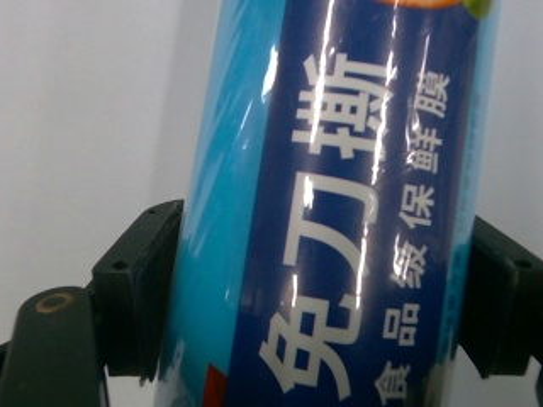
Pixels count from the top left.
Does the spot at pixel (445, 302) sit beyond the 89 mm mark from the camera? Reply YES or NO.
NO

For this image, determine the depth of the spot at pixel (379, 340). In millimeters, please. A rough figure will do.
60 mm

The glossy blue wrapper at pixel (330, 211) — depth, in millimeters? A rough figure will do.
59 mm

